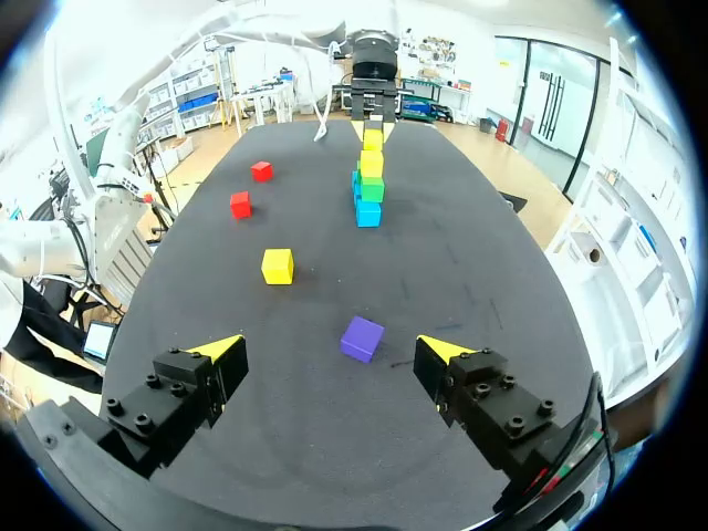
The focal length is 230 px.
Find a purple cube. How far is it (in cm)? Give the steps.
Location: (363, 339)
Edges: (345, 331), (377, 347)
Apparent size = √((377 - 345)² + (347 - 331)²) = 36 px
True size ≈ 3.1 cm
Distance = focal length · true size / apparent size = 230 · 3.1 / 36 = 19.8 cm
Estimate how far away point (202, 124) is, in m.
3.277
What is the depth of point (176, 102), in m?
2.812
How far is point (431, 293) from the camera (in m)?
0.256
